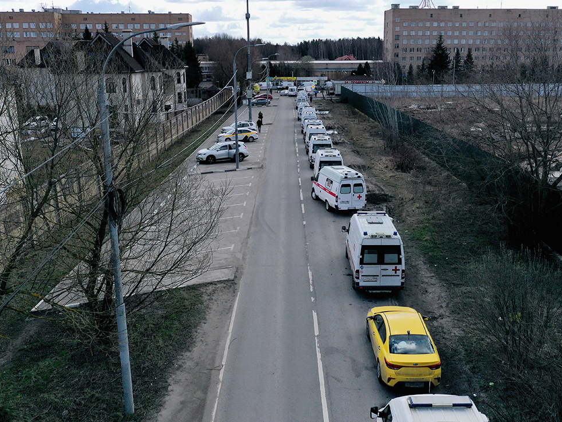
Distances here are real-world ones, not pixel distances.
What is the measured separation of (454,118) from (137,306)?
1703 centimetres

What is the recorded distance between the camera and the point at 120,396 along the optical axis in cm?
1208

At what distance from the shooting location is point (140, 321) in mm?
15248

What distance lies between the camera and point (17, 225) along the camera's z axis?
13186 mm

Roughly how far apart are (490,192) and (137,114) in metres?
14.9

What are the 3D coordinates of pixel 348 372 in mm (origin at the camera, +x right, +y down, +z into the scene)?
(1659, 3989, 12961)

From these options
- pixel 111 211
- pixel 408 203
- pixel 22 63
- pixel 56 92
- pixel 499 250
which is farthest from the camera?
pixel 408 203

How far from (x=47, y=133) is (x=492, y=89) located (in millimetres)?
15454

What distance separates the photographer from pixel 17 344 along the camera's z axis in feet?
46.8

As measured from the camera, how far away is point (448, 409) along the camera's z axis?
28.8ft

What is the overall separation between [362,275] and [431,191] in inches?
535

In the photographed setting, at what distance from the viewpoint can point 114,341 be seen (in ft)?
44.4

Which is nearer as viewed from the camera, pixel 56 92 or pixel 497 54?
pixel 56 92

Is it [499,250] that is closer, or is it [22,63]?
[22,63]

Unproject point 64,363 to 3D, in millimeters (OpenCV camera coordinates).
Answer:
(-5363, 3775, 13283)

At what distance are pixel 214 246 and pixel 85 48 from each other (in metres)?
8.81

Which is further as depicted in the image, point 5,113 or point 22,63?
point 22,63

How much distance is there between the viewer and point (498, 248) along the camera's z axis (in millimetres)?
20306

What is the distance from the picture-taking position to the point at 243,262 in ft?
65.1

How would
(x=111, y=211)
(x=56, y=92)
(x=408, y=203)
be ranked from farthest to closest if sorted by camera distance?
(x=408, y=203)
(x=56, y=92)
(x=111, y=211)

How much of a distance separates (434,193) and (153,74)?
16.9 m

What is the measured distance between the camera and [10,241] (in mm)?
11222

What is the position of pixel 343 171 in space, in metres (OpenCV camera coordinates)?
(3.01, -1.88, 25.23)
